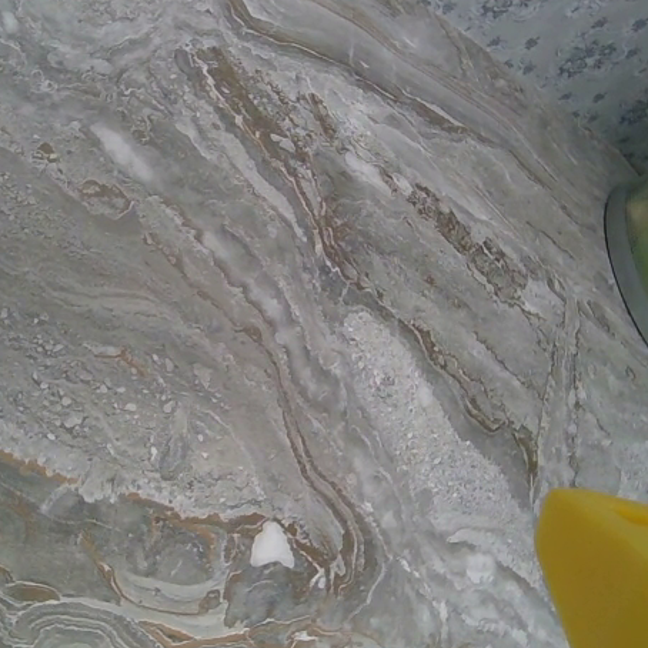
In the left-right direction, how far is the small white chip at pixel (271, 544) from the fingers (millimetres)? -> right: 7
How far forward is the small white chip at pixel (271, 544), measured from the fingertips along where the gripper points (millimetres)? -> 96
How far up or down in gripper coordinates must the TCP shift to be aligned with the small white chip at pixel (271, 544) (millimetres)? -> down: 113
